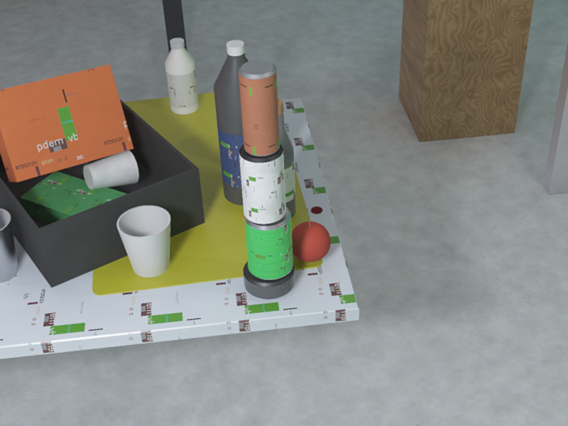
[request] What's the straight distance from the cup located at [111, 171] over to the spot at [137, 124]?
a: 0.13 meters
b: 0.07 meters
[reply] a
[request] i need the depth for the cup located at [111, 171]
a: 1.58 meters
b: 2.68 meters
[reply] a
[request] Is it the can located at [259, 107] or the spot at [456, 167] that's farther from the camera?
a: the can located at [259, 107]
b: the spot at [456, 167]
[reply] b
[request] In the actual world, the can located at [259, 107] is how far from the spot at [5, 165]?
a: 0.58 meters
b: 0.36 meters
[reply] a
[request] Farther one, the spot at [240, 123] or the spot at [209, 108]?
a: the spot at [209, 108]
b: the spot at [240, 123]
[reply] a
[request] Depth reading at the spot at [137, 124]?
a: 0.54 meters
b: 0.95 meters
c: 2.91 meters
d: 1.66 meters
[reply] d
[request] i need the depth for the spot at [167, 417]
a: 1.10 meters
b: 4.06 meters
c: 2.11 meters
d: 7.80 meters
[reply] c
[request] Which is closest to the camera between the spot at [5, 165] and the spot at [403, 347]?
a: the spot at [403, 347]
b: the spot at [5, 165]
[reply] b
